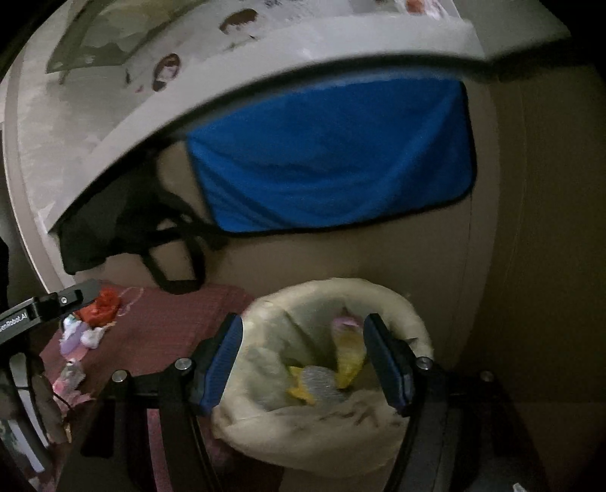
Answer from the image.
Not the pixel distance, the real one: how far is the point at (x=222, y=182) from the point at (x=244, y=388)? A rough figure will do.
25 cm
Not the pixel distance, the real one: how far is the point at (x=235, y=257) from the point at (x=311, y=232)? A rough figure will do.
13 cm
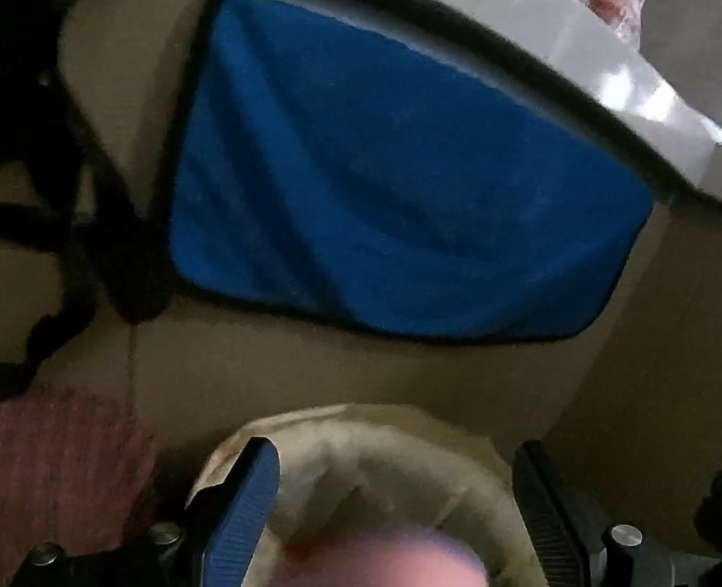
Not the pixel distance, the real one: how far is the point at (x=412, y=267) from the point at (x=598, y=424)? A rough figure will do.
28 cm
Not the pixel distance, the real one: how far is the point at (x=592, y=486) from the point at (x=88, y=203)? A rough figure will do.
48 cm
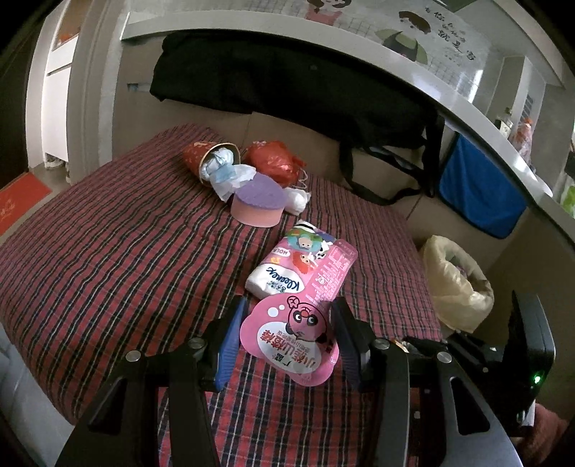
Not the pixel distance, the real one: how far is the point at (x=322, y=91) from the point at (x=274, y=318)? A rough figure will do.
42 cm
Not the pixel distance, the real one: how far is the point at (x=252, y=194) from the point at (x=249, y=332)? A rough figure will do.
19 cm
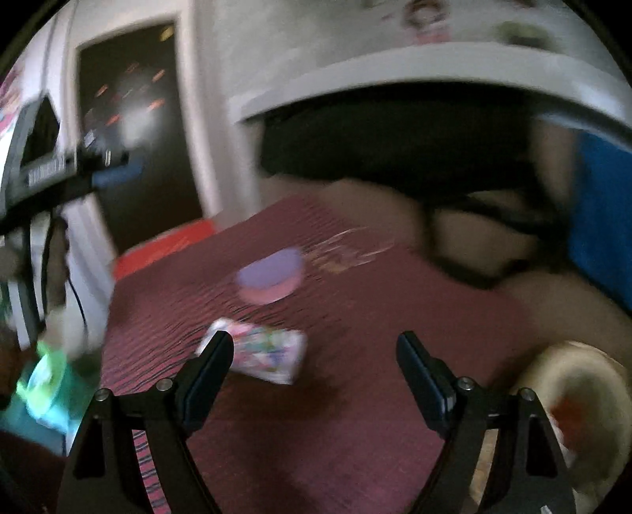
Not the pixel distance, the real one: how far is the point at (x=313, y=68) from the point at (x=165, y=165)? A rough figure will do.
163 cm
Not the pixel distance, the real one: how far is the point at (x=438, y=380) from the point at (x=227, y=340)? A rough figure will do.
9 cm
